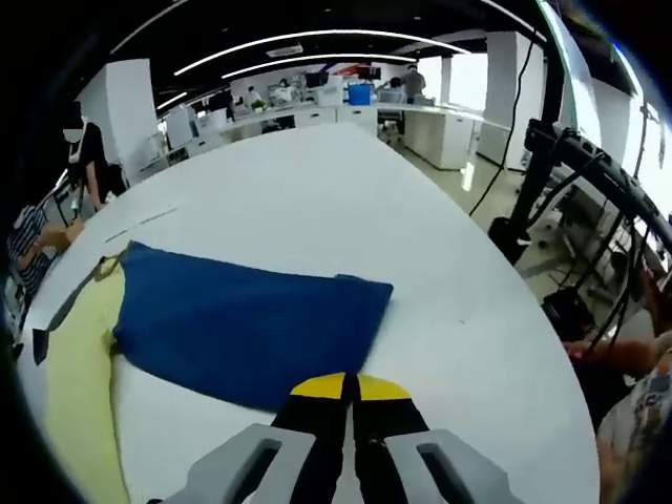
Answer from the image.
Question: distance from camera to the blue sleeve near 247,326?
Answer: Looks like 5.6 inches.

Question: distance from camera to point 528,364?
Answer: Looks like 4.2 inches.

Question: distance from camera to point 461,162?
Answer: Looks like 89.6 inches.

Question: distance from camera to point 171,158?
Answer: Looks like 79.7 inches.

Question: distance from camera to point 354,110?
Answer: Looks like 68.1 inches.

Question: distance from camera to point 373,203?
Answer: Looks like 10.1 inches.

